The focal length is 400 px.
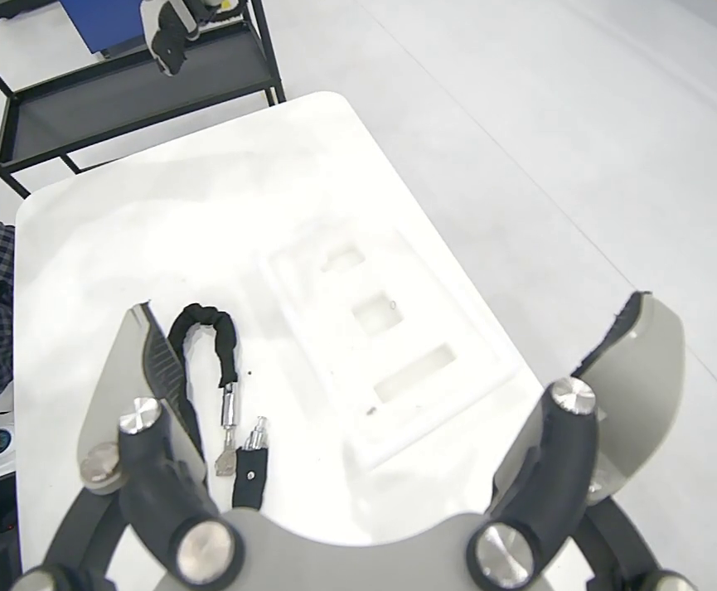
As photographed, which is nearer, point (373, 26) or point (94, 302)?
point (94, 302)

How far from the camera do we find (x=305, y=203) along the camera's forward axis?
59.5 centimetres

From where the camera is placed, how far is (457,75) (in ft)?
5.416

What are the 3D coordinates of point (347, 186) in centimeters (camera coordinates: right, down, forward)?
(-2.0, -16.9, 60.2)

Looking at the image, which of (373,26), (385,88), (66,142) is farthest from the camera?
(373,26)

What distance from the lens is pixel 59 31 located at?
2.029 meters

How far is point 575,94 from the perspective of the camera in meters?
1.553

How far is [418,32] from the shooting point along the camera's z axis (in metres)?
1.812

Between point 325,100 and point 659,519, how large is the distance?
3.917 feet

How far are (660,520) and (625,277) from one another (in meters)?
0.670

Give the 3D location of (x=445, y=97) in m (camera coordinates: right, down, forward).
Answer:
(0.356, -0.832, 1.590)

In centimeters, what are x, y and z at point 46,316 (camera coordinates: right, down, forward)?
(-43.4, 2.9, 54.5)

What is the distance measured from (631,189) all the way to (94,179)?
1.570m

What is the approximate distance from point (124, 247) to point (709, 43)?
258.0cm

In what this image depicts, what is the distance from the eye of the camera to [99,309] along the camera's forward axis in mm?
545

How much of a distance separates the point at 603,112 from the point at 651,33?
0.722m

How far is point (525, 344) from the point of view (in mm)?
1103

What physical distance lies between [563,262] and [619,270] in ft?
0.583

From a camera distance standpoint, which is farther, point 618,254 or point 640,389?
point 618,254

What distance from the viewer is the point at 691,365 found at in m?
1.036

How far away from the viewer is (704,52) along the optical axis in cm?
163.0

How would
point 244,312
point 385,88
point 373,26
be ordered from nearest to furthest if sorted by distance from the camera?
point 244,312
point 385,88
point 373,26
